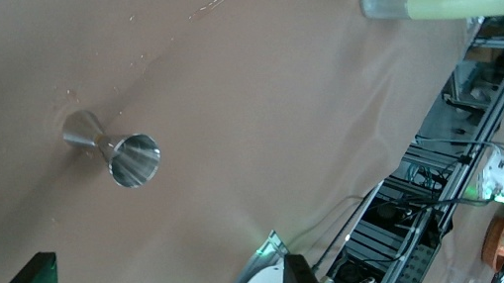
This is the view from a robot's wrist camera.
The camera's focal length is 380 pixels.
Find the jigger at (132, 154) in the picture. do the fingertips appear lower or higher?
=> lower
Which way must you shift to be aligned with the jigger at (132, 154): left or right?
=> left
